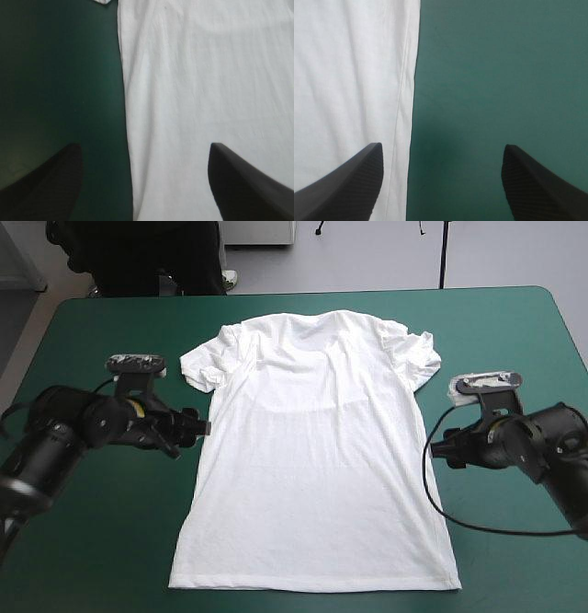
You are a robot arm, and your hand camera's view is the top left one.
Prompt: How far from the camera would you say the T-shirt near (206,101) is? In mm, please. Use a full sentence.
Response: The distance between the lens and the T-shirt near (206,101) is 296 millimetres.

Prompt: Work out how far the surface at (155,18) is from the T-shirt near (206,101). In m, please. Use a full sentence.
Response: The distance separating the surface at (155,18) and the T-shirt near (206,101) is roughly 0.131 metres.

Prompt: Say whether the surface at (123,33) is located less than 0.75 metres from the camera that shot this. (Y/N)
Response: Y

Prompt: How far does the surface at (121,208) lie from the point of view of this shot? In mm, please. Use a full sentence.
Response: In this image, the depth of the surface at (121,208) is roughly 269 millimetres.

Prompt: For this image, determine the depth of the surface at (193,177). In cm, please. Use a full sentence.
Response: The camera sees the surface at (193,177) at a depth of 27.7 centimetres.

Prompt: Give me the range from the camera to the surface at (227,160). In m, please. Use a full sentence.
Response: From the lens, the surface at (227,160) is about 0.096 metres away.

